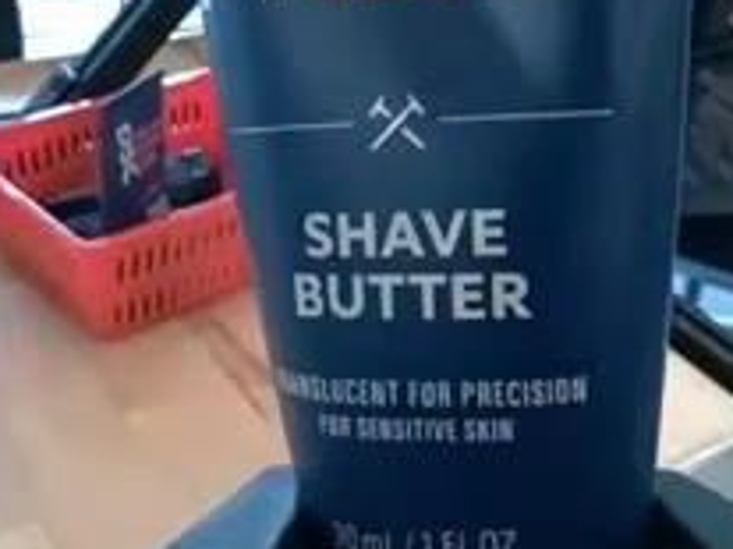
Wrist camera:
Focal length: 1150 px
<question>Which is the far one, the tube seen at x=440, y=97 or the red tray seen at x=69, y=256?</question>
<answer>the red tray</answer>
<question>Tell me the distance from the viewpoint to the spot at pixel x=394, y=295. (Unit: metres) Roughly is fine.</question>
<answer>about 0.08 m</answer>
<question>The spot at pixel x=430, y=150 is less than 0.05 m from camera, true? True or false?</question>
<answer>false</answer>
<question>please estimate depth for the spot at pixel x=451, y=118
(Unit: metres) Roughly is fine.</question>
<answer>about 0.08 m</answer>
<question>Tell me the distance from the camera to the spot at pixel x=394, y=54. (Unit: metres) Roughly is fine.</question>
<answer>about 0.08 m</answer>
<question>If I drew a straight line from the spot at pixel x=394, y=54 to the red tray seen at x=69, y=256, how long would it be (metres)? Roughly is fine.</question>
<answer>about 0.39 m</answer>
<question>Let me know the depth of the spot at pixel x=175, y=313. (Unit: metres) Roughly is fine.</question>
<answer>about 0.50 m</answer>
